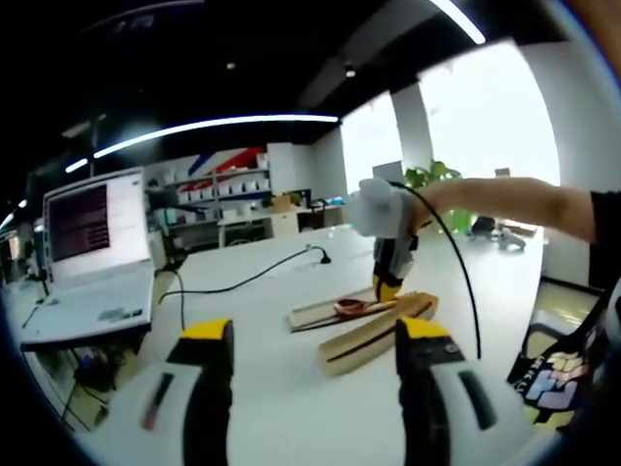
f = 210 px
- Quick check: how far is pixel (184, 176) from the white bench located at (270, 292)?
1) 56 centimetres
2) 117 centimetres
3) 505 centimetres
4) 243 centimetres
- 3) 505 centimetres
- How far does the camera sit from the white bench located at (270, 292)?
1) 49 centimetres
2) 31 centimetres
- 1) 49 centimetres
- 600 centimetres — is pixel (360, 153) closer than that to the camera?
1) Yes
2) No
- 1) Yes
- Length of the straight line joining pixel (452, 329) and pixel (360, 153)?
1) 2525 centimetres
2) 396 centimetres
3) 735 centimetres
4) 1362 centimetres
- 2) 396 centimetres
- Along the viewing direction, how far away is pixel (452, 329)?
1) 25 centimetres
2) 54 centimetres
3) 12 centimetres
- 1) 25 centimetres
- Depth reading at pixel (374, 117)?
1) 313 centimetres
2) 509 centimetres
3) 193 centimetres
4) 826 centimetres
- 1) 313 centimetres
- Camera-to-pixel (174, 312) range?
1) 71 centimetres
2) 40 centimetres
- 2) 40 centimetres
